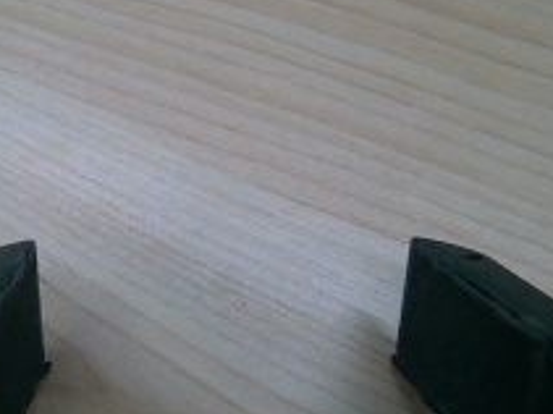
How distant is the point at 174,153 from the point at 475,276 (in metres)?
0.07

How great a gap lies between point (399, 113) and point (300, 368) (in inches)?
2.82

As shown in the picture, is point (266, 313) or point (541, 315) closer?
point (541, 315)

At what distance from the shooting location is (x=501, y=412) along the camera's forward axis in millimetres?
73

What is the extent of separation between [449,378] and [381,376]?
32 mm

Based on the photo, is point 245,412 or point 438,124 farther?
point 438,124

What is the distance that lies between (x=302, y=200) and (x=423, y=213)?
2.7 cm

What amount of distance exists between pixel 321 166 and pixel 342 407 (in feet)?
0.18

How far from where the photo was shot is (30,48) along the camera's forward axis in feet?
0.47

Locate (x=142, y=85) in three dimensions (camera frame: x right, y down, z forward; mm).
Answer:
(-34, -31, 143)

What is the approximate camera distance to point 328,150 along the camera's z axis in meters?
0.14

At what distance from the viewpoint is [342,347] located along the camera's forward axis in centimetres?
11.5

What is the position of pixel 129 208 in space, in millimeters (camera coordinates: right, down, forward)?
(-33, 0, 124)

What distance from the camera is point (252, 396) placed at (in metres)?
0.11

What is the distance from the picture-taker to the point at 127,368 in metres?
0.10

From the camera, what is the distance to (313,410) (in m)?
0.11

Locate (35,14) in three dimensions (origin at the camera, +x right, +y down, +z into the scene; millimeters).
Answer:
(-67, -54, 151)

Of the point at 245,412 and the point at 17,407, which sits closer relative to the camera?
the point at 17,407

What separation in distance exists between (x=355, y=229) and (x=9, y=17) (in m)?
0.11

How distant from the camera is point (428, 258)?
88mm

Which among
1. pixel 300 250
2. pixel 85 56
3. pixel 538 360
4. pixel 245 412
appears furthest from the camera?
pixel 85 56

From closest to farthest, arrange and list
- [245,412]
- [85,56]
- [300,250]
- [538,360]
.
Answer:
[538,360]
[245,412]
[300,250]
[85,56]

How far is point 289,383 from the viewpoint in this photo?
0.359ft
